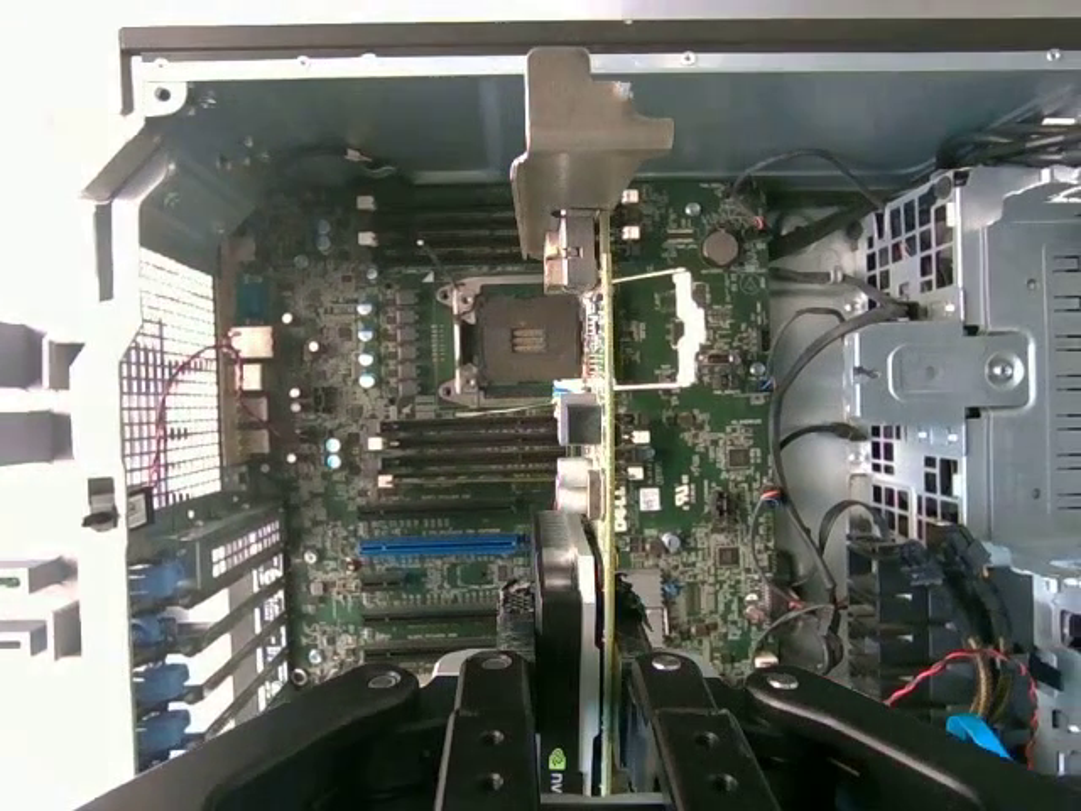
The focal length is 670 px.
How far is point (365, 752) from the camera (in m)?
0.092
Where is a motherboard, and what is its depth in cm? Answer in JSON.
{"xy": [429, 384], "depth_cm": 38.2}
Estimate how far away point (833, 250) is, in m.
0.409
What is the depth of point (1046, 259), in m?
0.314
